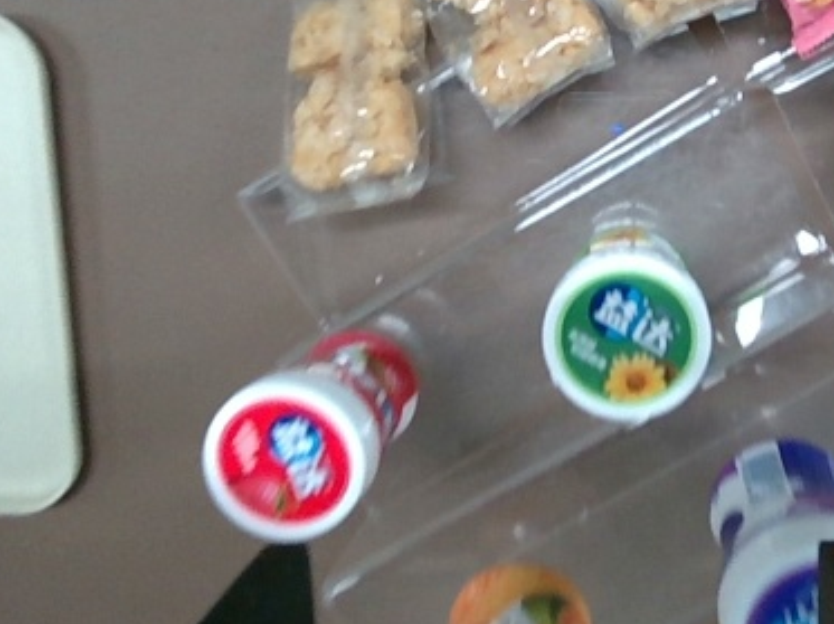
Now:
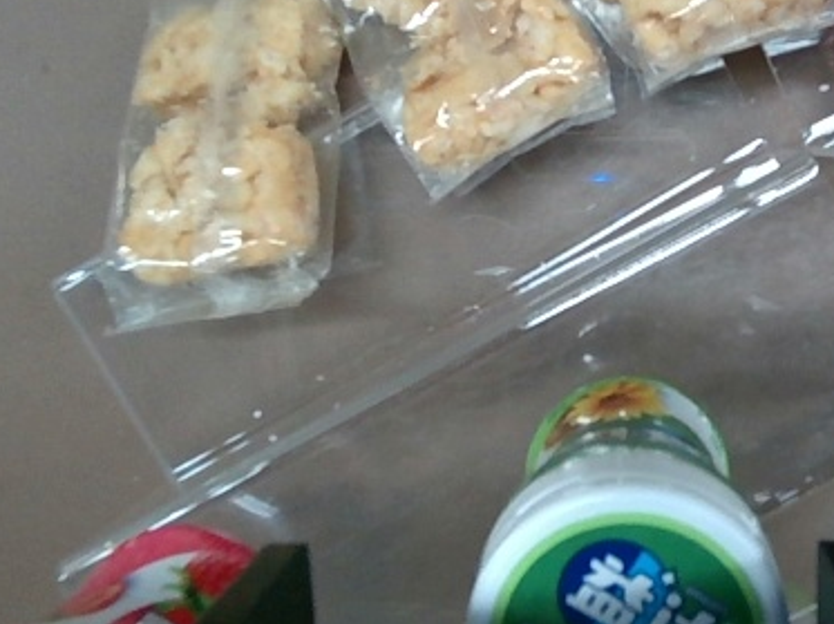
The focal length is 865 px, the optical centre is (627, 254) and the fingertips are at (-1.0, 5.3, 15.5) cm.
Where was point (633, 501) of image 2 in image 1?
[625, 263]
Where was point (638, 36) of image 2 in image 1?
[628, 12]
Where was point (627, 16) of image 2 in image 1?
out of view
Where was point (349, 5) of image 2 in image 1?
out of view
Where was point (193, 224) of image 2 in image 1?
[340, 148]
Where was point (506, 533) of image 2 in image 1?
[560, 285]
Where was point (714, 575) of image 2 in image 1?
[668, 300]
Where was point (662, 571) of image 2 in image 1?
[642, 298]
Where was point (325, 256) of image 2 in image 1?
[424, 167]
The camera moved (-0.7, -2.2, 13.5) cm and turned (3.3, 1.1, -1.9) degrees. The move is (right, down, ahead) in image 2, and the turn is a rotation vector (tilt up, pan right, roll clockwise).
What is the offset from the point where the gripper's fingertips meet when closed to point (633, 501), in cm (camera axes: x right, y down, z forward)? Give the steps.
Same point in image 1: (625, 263)
Lens distortion: small
Corrected for the turn = (625, 263) rotated by (-3.3, -1.1, 1.9) degrees = (607, 313)
Parallax in y = 313 - 501 = -188 px
Pixels from centre = 313 - 254 = 59 px
Depth = (focal length · move down - pixels from centre · move ahead) / parallax = (865 · (-2.2) - 59 · 13.5) / (-188) = (-1903 - 796.5) / (-188) = -2699.5 / (-188) = 14.4 cm
Right of the camera = (x - centre x) · depth / focal length = (633 - 627) · 14.4 / 865 = 0.1 cm
Down from the camera = (y - centre y) · depth / focal length = (501 - 254) · 14.4 / 865 = 4.1 cm
From the fingertips = (right, down, depth) - fingertips = (0.1, 4.1, 14.4) - (-1.0, 5.3, 15.5) = (1.1, -1.2, -1.1) cm
If I closed now, would that point be between the fingertips? maybe
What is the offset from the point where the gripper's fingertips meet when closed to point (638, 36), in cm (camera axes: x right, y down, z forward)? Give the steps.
Same point in image 1: (628, 12)
Lens distortion: small, but the shift is too small to rely on once the turn is undone
Depth by eye ≈ 25.2 cm
Right of the camera = (x - centre x) · depth / focal length = (638 - 627) · 25.2 / 865 = 0.3 cm
Down from the camera = (y - centre y) · depth / focal length = (36 - 254) · 25.2 / 865 = -6.4 cm
From the fingertips = (right, down, depth) - fingertips = (0.3, -6.4, 25.2) - (-1.0, 5.3, 15.5) = (1.3, -11.7, 9.7) cm
If I closed now, would that point be between the fingertips? no
